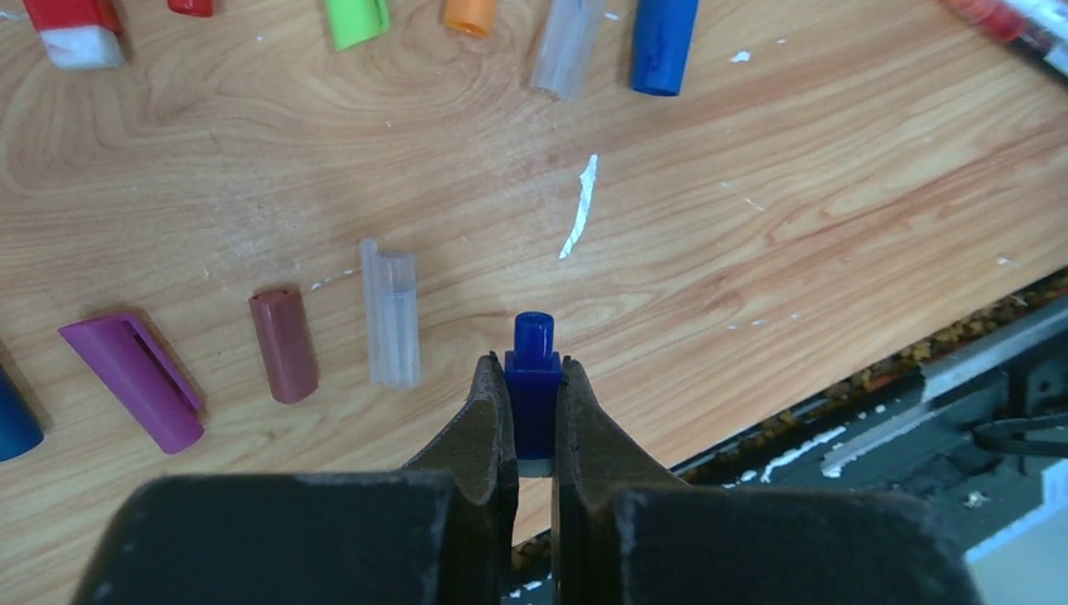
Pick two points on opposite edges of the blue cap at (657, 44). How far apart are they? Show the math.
True size ≈ 1.5 cm
Opposite edges: (634, 41), (687, 50)
Size in the image = √((687 - 634)² + (50 - 41)²) = 54 px
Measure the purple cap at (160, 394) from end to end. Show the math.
True size ≈ 4.0 cm
Opposite edges: (94, 319), (198, 438)
Size in the image = √((198 - 94)² + (438 - 319)²) = 158 px
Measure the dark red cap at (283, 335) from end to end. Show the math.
True size ≈ 3.2 cm
Opposite edges: (272, 291), (300, 400)
Size in the image = √((300 - 272)² + (400 - 291)²) = 113 px
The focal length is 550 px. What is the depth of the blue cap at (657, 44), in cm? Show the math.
Depth = focal length · true size / size in the image = 550 · 1.5 / 54 = 15.3 cm
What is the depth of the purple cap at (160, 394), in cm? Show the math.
Depth = focal length · true size / size in the image = 550 · 4.0 / 158 = 13.9 cm
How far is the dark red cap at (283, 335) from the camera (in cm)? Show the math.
Depth = focal length · true size / size in the image = 550 · 3.2 / 113 = 15.6 cm
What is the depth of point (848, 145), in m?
0.196
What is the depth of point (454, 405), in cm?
17.9
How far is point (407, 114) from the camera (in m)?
0.149
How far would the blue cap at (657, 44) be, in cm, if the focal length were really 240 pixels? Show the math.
Depth = focal length · true size / size in the image = 240 · 1.5 / 54 = 6.7 cm
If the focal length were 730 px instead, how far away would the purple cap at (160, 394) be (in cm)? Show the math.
Depth = focal length · true size / size in the image = 730 · 4.0 / 158 = 18.5 cm
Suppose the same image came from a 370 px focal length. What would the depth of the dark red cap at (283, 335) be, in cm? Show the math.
Depth = focal length · true size / size in the image = 370 · 3.2 / 113 = 10.5 cm
